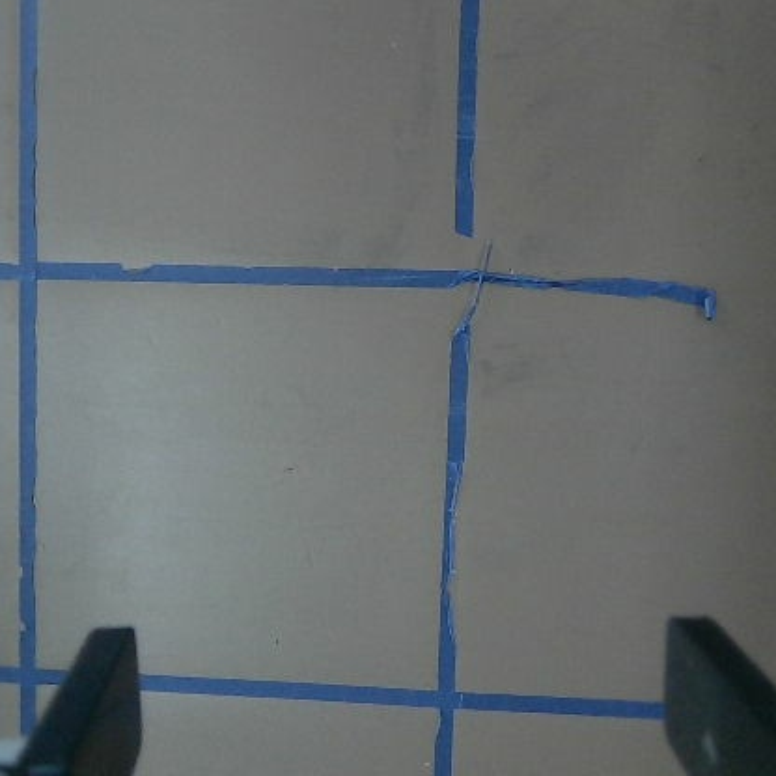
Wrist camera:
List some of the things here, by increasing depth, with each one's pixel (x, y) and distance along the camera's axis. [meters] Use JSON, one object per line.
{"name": "blue tape", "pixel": [635, 709], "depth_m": 0.485}
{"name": "blue tape", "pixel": [353, 694], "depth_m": 0.497}

